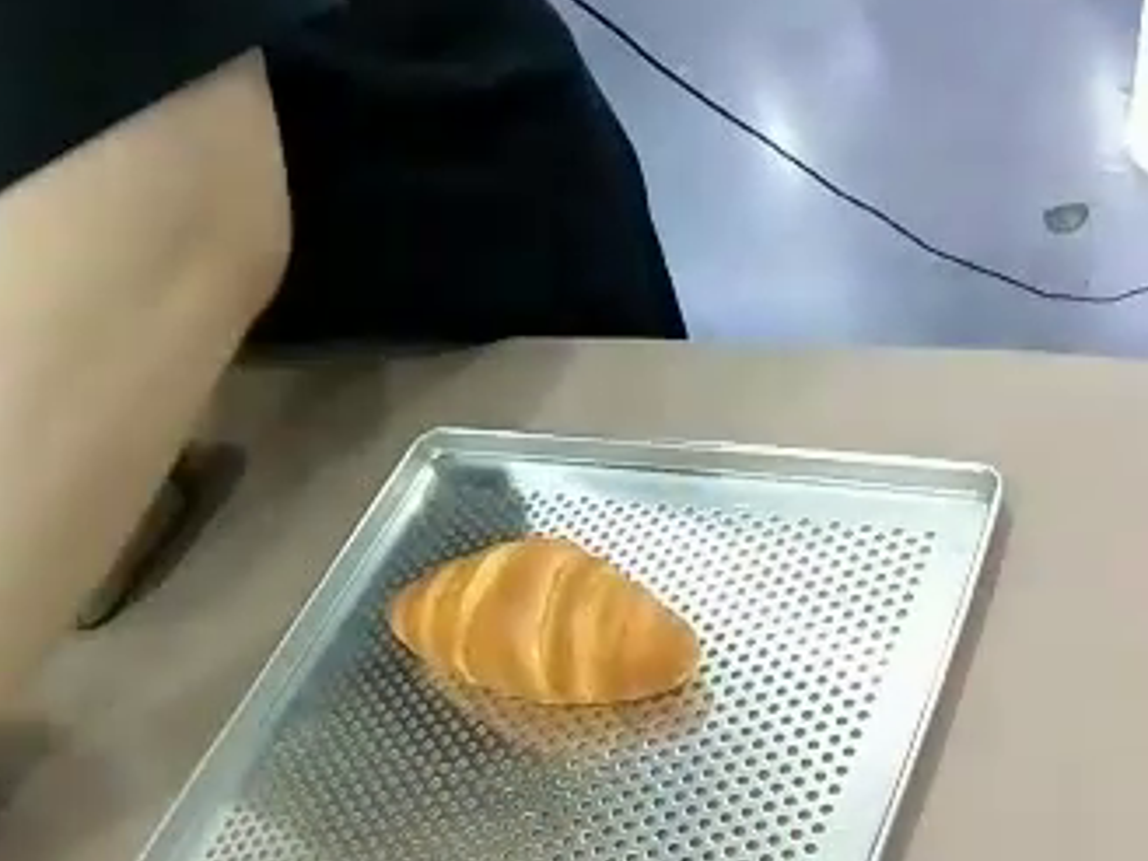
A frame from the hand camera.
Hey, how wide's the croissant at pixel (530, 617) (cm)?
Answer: Close to 6.5 cm.
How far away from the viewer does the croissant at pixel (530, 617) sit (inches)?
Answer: Depth: 19.3 in.
